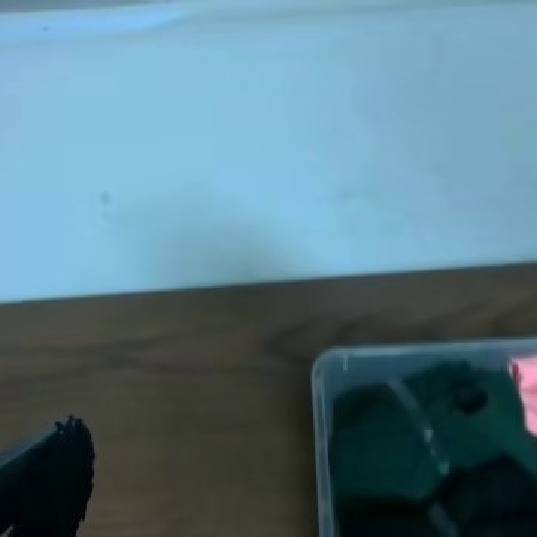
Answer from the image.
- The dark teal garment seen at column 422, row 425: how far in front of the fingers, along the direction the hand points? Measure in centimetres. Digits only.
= 24.3
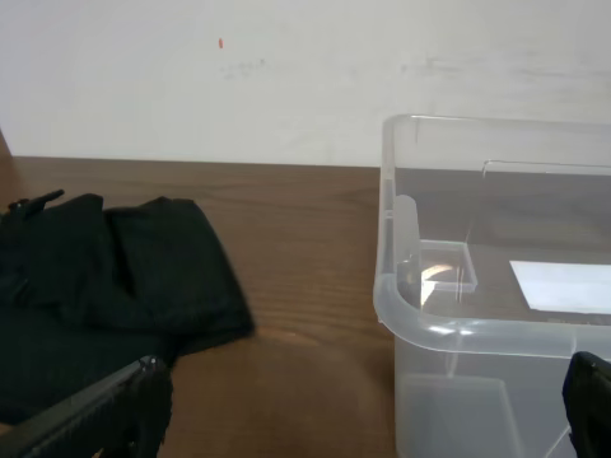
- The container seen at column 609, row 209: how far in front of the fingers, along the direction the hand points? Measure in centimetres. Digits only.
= 29.9
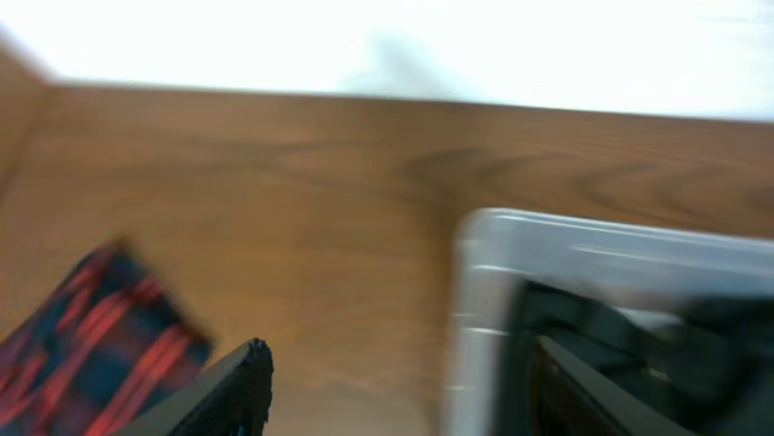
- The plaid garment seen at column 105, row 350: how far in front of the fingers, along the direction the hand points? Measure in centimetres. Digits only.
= 23.2
